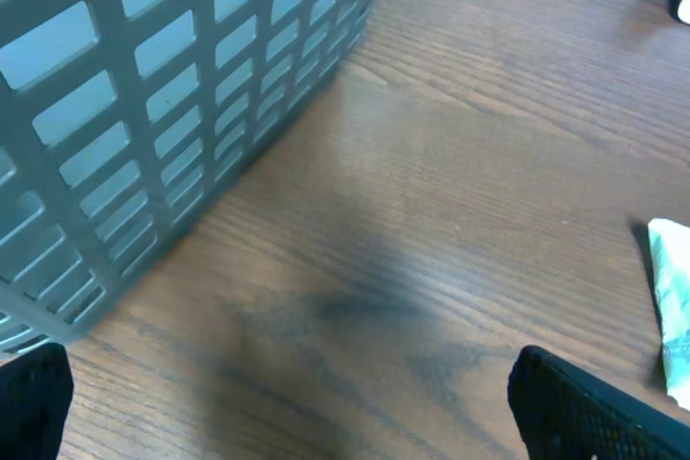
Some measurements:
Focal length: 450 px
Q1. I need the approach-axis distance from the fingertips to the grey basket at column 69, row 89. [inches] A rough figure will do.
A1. 2 in

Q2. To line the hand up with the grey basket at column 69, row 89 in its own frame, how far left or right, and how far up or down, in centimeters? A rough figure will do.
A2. left: 6 cm, then up: 5 cm

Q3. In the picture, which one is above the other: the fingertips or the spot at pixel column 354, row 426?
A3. the fingertips

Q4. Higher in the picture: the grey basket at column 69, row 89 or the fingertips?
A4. the grey basket at column 69, row 89

